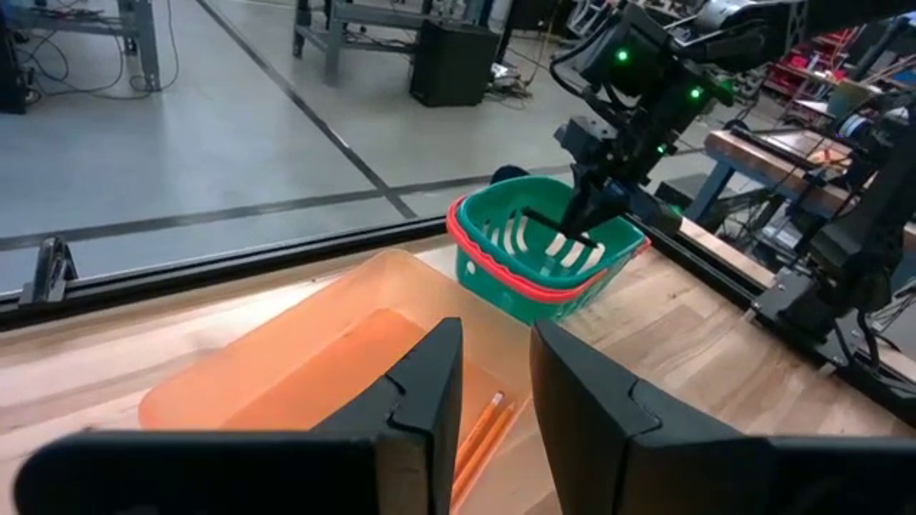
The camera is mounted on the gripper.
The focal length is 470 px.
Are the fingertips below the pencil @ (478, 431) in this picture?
No.

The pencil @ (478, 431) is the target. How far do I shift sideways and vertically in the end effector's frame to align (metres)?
Move the gripper 0.004 m to the right and 0.208 m down.

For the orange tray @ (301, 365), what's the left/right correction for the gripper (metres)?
Roughly 0.146 m to the left.

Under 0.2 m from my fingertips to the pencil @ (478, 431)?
No.

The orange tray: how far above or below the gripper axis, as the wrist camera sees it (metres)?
Should be 0.160 m down.

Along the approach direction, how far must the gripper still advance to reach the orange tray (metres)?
0.240 m along the approach axis.

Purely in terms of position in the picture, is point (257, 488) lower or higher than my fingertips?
Point (257, 488) is lower in the picture.

